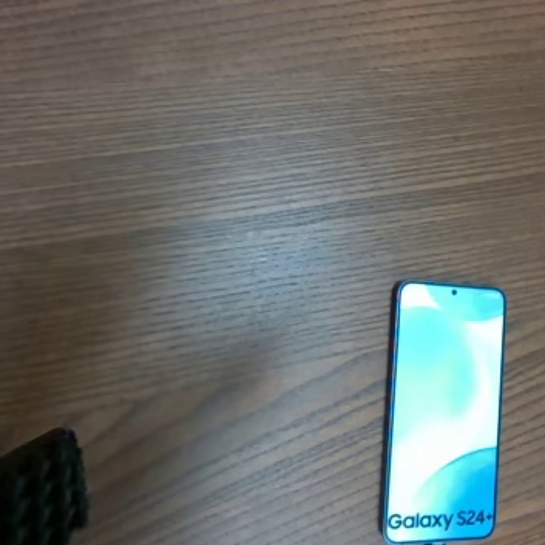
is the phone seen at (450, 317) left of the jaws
Nope
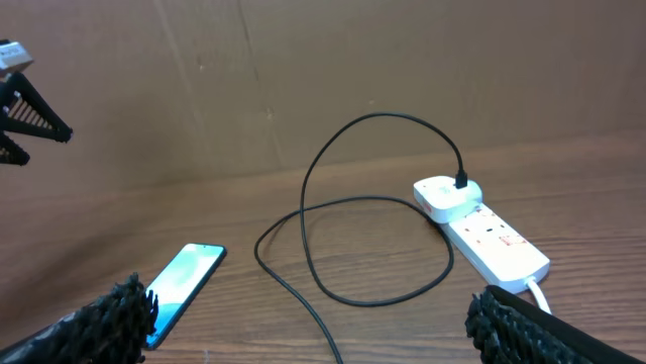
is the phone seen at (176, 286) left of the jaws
Yep
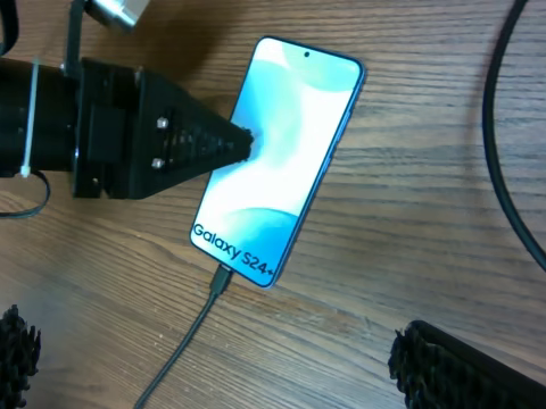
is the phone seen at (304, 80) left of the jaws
Nope
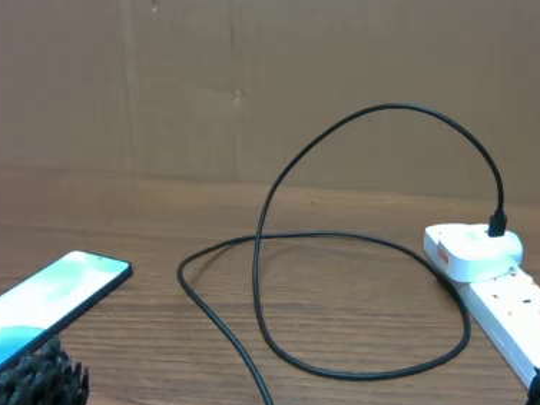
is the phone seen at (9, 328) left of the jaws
Yep
